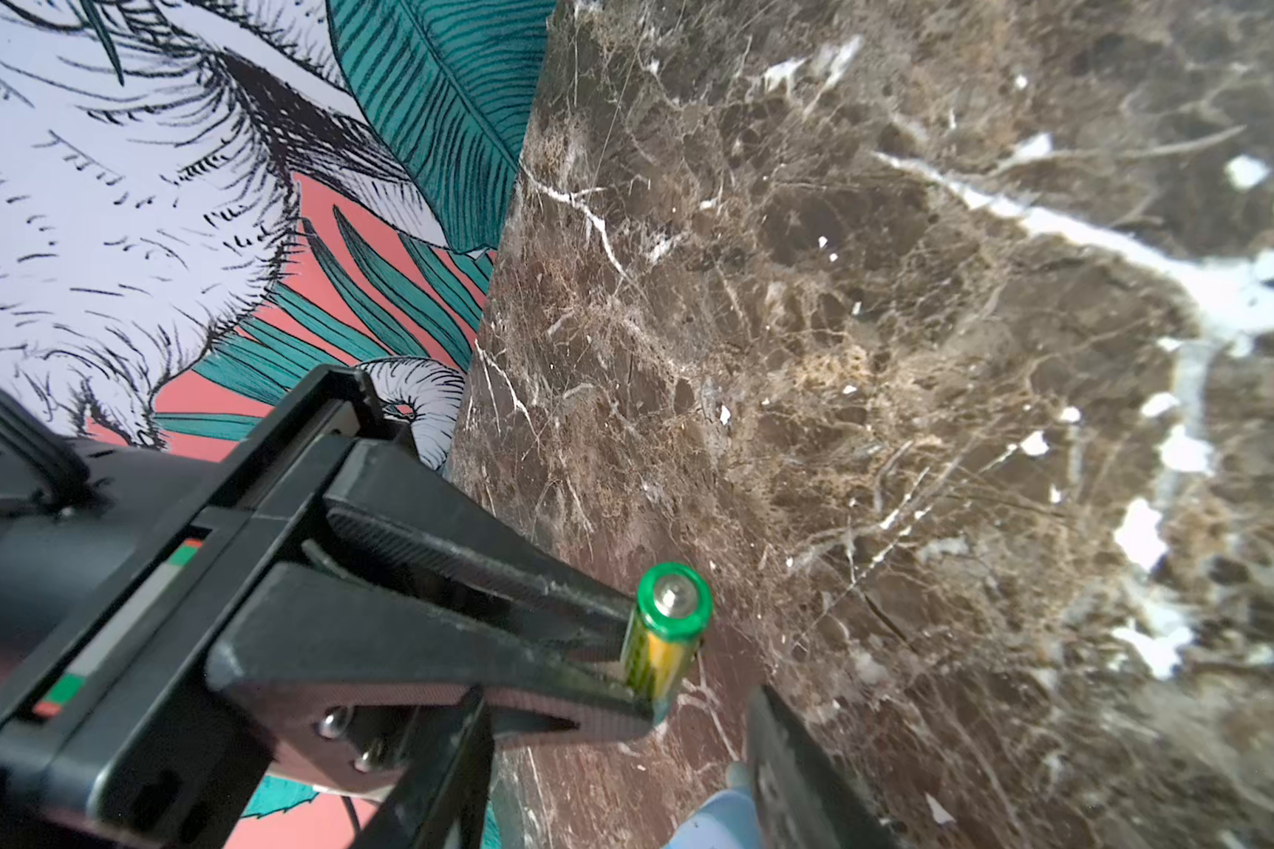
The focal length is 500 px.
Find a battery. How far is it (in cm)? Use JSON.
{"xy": [674, 592], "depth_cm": 8.9}
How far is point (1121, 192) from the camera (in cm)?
12.2
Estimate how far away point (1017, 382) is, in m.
0.14
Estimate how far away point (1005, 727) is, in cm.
14.3
